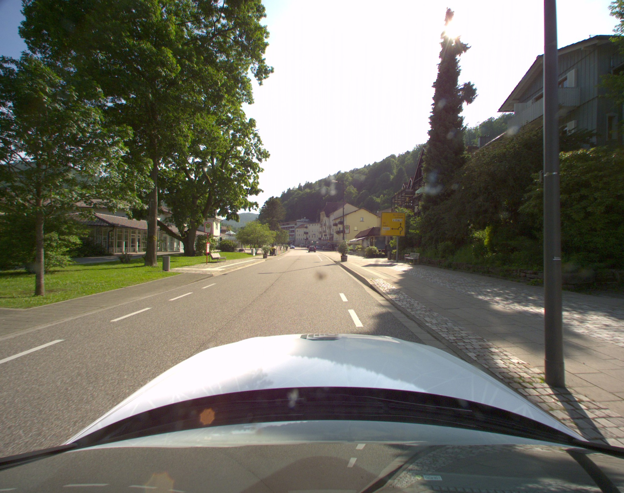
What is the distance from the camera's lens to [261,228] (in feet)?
140

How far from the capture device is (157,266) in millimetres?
14597

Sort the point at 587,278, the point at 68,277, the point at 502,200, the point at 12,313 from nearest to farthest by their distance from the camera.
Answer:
the point at 12,313
the point at 587,278
the point at 68,277
the point at 502,200

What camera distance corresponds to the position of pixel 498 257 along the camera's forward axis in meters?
10.5

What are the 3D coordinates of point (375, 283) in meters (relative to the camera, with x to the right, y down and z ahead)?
(2.17, 1.39, 8.59)

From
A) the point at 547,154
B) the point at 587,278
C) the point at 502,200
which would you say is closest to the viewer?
the point at 547,154

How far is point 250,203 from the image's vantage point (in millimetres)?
37632

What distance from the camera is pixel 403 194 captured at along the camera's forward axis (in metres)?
47.4

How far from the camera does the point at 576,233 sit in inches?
306

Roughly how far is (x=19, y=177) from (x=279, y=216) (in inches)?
2676

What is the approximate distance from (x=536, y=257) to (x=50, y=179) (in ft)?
53.2

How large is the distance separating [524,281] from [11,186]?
17.4m

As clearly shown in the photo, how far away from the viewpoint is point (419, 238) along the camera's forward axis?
20636 mm

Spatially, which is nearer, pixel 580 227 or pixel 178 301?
pixel 178 301

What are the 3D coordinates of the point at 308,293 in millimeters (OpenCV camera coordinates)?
(-271, 1558, 7654)

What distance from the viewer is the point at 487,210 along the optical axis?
12889 mm

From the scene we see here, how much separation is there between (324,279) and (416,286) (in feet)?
13.5

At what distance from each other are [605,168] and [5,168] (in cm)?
1773

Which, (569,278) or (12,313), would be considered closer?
(12,313)

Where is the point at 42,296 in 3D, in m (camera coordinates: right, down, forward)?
(-8.22, 1.52, 7.00)

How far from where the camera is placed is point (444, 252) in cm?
1532

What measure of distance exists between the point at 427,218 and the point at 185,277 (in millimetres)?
17706

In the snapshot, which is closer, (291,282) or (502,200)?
(291,282)
